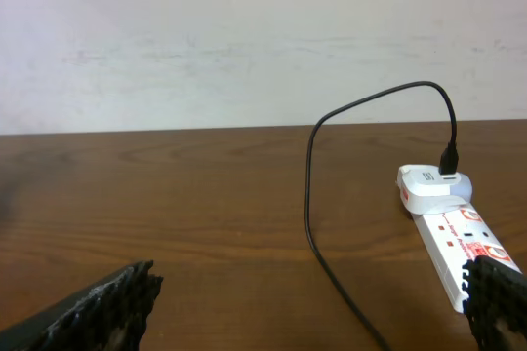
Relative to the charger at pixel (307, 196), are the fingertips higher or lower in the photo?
lower
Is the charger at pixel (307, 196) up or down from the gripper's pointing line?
down
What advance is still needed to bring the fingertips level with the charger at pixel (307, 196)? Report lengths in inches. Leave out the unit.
11.2
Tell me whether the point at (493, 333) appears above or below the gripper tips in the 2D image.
below
